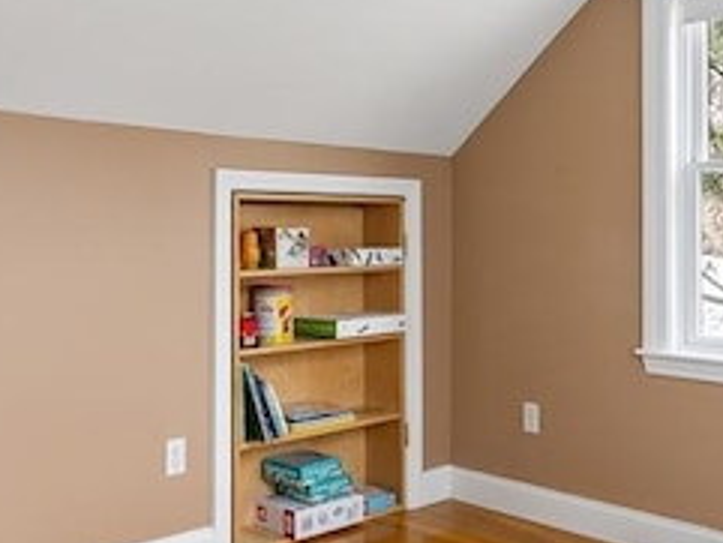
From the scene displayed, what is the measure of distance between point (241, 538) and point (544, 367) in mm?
1272

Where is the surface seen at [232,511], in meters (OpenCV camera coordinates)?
(-0.43, 0.81, 3.09)

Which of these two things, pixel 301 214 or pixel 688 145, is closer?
pixel 688 145

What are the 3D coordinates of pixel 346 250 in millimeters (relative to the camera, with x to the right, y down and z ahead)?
(-46, -90, 3503)

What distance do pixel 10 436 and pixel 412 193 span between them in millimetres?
1723

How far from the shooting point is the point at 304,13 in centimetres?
265

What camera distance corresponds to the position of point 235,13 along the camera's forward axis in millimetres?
2550

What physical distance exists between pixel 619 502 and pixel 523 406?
53cm

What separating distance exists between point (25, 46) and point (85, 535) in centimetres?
146

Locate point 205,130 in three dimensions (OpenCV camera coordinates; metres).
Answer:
(-0.51, -0.48, 2.98)

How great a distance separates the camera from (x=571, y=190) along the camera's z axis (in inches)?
128

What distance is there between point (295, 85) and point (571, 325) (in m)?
1.35

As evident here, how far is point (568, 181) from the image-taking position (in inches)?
128

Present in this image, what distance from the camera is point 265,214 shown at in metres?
3.39

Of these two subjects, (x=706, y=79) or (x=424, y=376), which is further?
(x=424, y=376)

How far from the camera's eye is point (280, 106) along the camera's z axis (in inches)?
118

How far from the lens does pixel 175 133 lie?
9.61ft

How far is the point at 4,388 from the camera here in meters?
2.63

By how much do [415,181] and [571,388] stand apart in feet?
3.41

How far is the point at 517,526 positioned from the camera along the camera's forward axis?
334 cm

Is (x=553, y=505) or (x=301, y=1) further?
(x=553, y=505)
